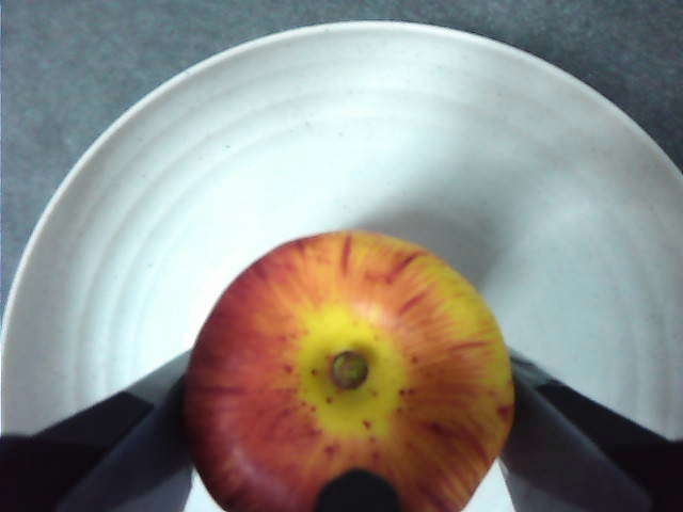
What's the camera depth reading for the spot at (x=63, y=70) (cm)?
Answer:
15
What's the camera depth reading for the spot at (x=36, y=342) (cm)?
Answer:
14
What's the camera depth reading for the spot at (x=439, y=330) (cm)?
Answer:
9
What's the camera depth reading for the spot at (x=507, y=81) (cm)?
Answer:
13
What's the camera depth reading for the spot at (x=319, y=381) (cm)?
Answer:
9
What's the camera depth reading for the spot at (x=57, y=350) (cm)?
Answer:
14
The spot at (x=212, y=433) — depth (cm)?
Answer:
9
